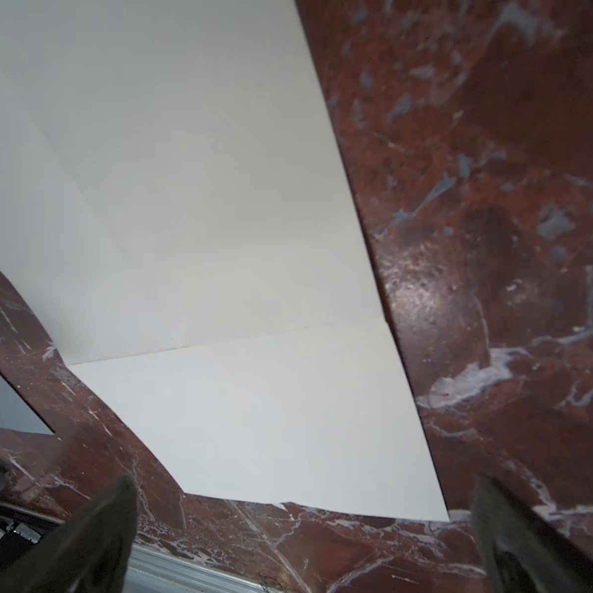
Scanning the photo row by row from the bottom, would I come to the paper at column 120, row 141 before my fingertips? No.
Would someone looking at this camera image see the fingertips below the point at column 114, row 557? No.
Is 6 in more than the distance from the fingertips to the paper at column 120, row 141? Yes.
